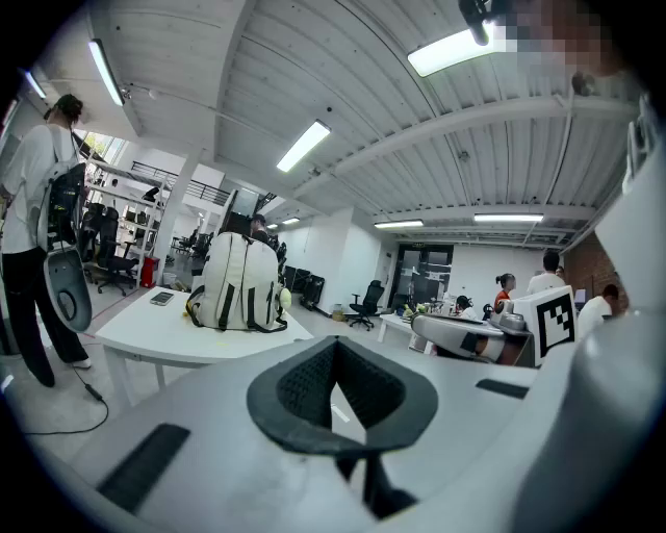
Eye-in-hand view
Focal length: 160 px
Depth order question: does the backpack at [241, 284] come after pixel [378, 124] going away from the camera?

no

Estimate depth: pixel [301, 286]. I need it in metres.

4.243 metres

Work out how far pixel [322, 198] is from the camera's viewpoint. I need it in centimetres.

381.7 centimetres

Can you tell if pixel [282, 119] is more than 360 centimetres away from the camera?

no

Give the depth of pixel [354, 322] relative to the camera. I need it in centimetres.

345.4 centimetres

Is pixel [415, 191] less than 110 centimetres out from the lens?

no

